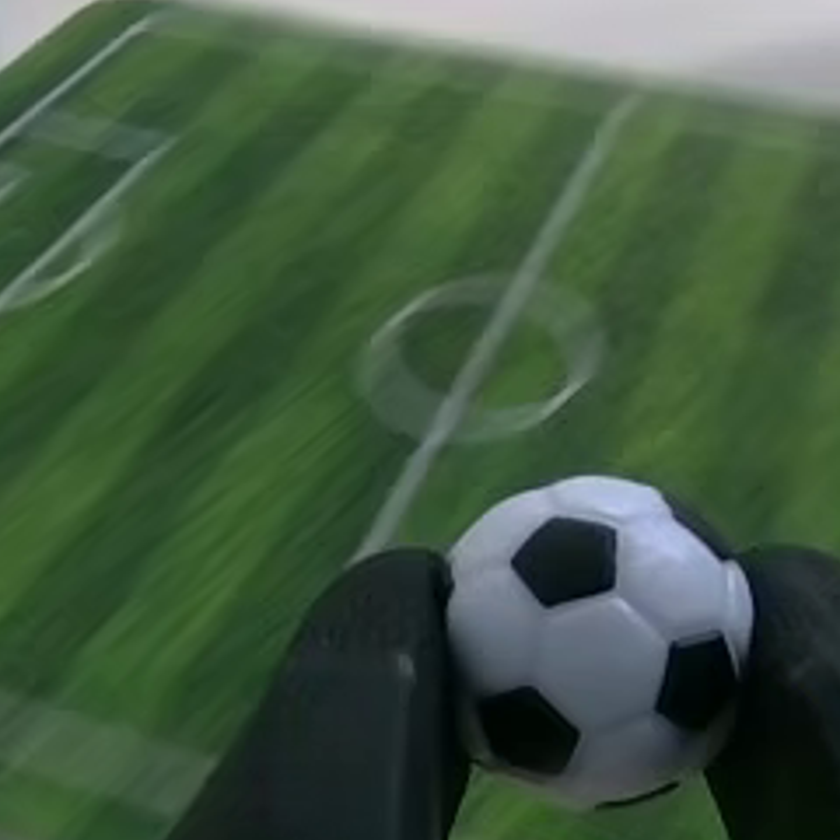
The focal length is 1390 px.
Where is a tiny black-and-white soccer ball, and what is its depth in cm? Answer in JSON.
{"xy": [589, 635], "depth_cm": 8.5}
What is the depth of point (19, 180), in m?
0.253
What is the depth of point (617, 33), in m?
0.298
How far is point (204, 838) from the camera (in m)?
0.067
